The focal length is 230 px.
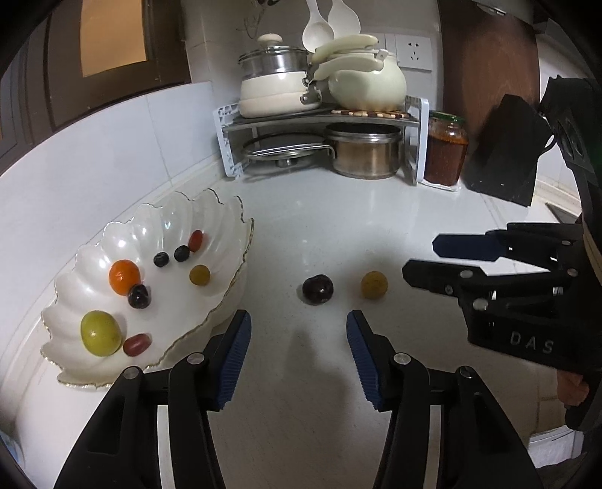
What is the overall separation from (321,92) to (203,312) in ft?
1.545

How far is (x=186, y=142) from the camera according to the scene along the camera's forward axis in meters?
0.405

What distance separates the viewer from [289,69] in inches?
12.95

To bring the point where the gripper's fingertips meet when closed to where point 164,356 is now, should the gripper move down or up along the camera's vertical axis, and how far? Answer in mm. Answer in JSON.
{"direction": "down", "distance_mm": 26}

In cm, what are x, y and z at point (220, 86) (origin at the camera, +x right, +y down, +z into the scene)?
(-18.9, -40.8, 42.9)

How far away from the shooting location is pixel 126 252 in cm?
27.2

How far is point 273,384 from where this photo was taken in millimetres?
160

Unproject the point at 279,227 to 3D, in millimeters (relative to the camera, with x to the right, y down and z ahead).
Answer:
(-26, -38, 321)

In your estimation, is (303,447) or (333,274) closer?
(303,447)

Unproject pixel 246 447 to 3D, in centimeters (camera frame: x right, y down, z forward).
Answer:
(-3.7, 13.8, 12.0)

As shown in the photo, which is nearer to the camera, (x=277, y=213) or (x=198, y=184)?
(x=277, y=213)

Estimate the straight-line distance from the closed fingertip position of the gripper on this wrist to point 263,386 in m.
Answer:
0.078

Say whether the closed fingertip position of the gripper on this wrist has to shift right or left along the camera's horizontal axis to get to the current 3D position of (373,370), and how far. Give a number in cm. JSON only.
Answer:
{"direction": "right", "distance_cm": 2.7}

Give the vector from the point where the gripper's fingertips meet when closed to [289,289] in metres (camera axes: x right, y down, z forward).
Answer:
(-0.009, 0.000, 0.104)

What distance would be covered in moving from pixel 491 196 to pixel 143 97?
2.330ft

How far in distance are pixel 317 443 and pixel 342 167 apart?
440 mm

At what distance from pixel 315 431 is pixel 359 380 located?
0.051 meters

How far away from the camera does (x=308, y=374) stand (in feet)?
0.539

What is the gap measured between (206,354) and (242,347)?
0.022 meters

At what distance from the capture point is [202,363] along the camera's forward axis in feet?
0.235

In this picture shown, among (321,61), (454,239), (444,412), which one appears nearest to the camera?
(444,412)

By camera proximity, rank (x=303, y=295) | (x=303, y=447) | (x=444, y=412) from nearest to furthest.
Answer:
1. (x=444, y=412)
2. (x=303, y=447)
3. (x=303, y=295)

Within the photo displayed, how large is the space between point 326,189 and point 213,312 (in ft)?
1.055

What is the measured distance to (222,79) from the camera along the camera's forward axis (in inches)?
16.73

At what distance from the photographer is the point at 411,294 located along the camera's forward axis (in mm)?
210

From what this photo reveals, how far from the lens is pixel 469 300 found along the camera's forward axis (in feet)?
0.266

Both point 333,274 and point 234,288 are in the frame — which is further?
point 333,274
